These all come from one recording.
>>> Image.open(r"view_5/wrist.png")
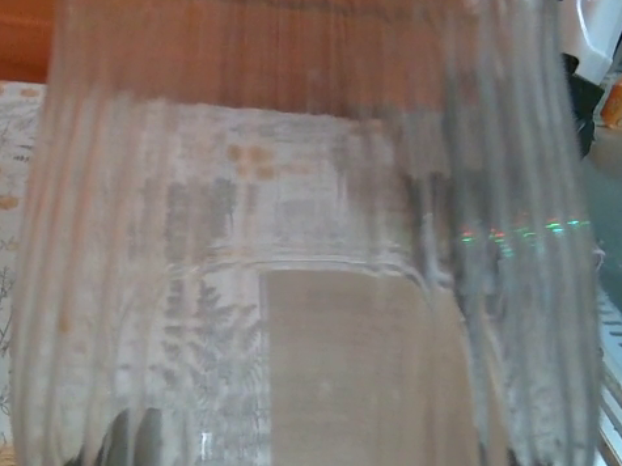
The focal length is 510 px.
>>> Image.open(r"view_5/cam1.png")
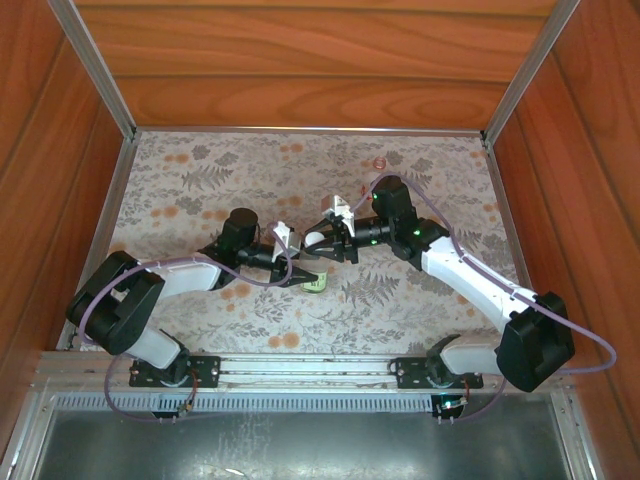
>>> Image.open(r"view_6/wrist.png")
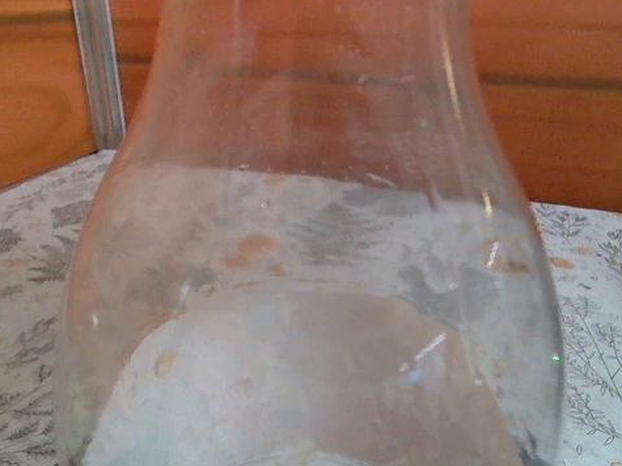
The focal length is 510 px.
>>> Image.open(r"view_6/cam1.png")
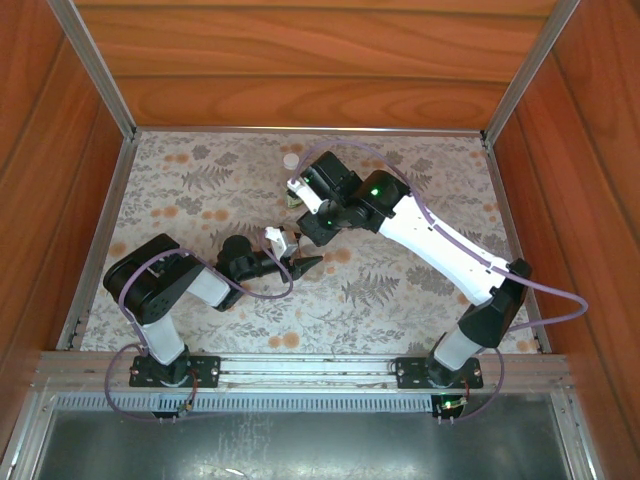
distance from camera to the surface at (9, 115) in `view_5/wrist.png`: 50.0 cm
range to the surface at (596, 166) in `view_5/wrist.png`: 60.9 cm
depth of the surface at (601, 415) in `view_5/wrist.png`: 30.2 cm
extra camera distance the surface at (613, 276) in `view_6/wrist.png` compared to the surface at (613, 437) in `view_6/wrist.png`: 16.5 cm
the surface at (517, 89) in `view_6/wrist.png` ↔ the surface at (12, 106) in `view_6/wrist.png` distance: 62.1 cm
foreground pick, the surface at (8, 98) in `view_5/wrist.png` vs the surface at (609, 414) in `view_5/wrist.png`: the surface at (609, 414) in `view_5/wrist.png`
